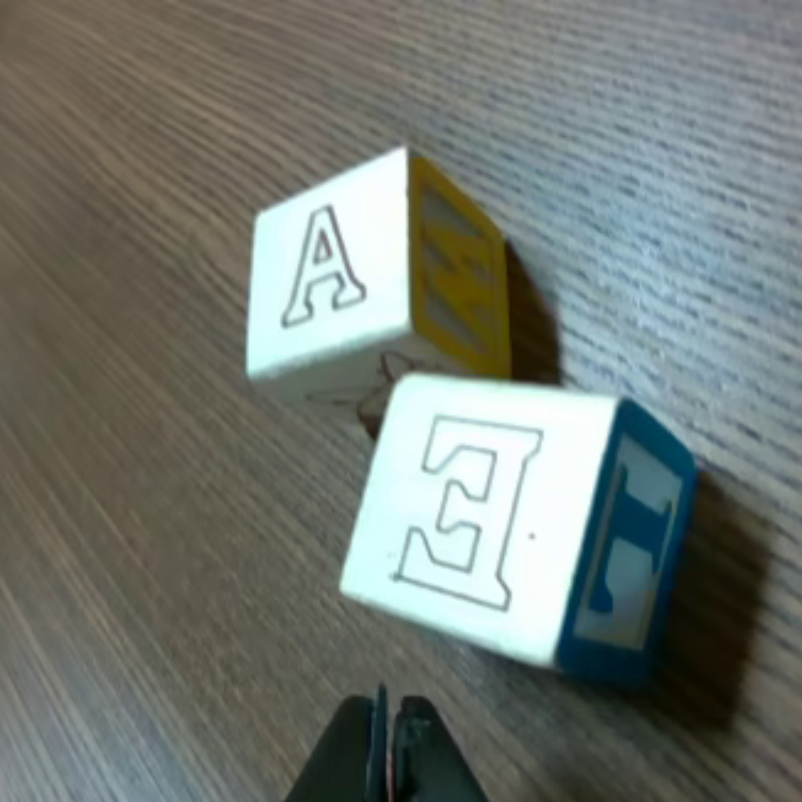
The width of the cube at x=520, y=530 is 40 mm.
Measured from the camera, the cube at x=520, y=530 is 87 mm away.
